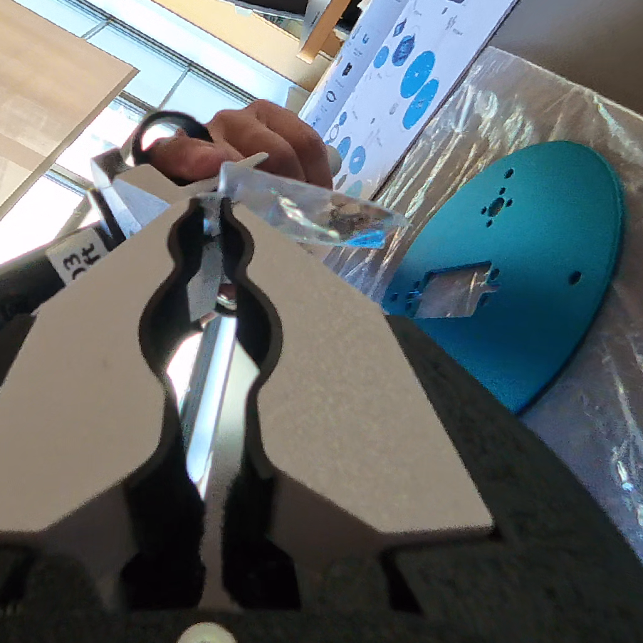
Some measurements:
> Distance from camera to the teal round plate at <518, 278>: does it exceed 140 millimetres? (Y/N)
Y.
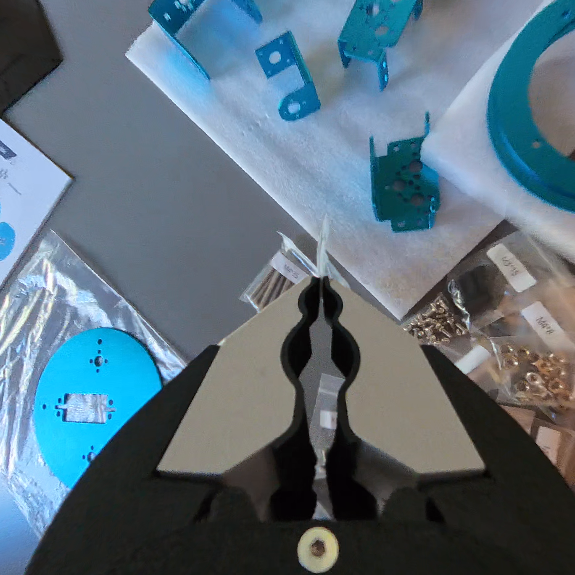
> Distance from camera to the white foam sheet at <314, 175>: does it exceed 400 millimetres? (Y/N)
N.
